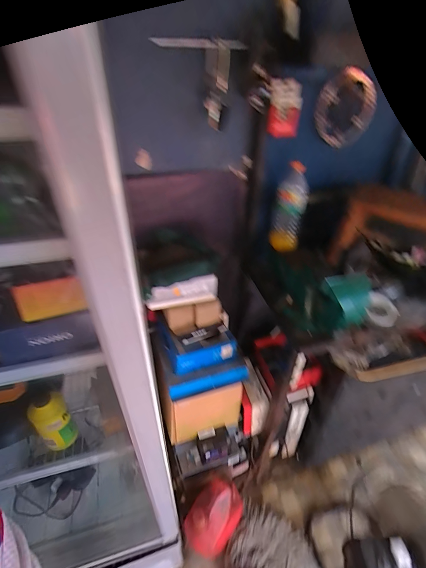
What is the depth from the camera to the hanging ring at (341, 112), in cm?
81.7
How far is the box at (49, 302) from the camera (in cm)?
44.3
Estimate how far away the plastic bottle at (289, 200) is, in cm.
88.6
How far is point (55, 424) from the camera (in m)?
0.63
